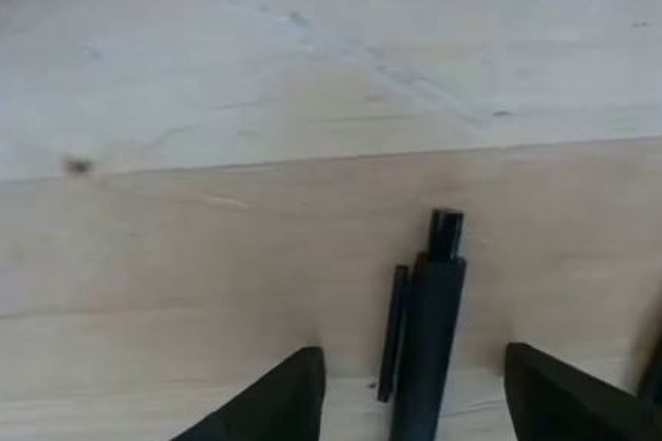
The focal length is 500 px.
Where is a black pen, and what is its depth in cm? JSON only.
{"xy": [427, 294], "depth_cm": 9.3}
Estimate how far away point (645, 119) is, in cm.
8.8
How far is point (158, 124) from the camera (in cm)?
8.6
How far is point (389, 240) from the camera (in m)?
0.09
